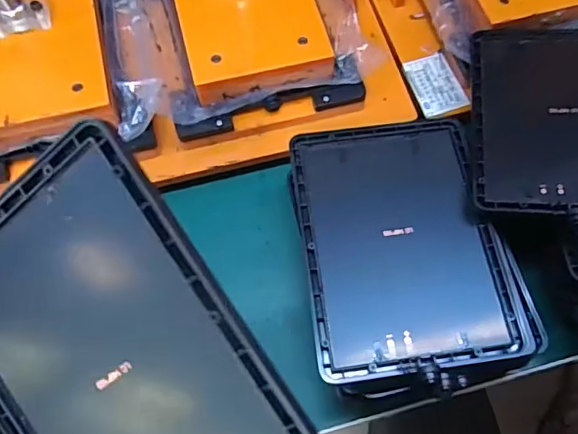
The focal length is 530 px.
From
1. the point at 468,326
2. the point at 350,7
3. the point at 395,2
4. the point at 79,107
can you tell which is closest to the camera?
the point at 468,326

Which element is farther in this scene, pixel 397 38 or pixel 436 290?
pixel 397 38

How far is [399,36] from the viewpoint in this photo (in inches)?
17.69

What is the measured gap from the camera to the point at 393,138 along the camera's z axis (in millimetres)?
360

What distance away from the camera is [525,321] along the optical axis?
30.3 centimetres

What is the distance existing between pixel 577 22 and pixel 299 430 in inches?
15.68

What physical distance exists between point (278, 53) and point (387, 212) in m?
0.144

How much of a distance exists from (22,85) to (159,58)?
0.094 m

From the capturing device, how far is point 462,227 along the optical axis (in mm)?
327

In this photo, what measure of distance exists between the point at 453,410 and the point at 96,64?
1.477 feet

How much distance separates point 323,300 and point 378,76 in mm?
207

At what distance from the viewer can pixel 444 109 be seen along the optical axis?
0.417 meters

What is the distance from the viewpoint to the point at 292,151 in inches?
14.07

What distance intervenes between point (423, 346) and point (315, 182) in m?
0.123

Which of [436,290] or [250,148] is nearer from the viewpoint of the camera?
[436,290]

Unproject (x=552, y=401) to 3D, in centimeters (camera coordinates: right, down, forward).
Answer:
(51.5, 35.8, 100.4)

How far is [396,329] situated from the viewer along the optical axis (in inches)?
11.93

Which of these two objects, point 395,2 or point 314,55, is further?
point 395,2

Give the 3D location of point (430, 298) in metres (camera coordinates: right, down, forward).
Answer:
(0.084, 0.048, 0.311)

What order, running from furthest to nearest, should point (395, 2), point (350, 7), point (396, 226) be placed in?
point (395, 2) > point (350, 7) > point (396, 226)

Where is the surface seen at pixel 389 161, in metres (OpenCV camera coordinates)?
(0.068, -0.037, 0.353)

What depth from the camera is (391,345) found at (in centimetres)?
29.9

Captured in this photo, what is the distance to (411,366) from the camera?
0.292 metres
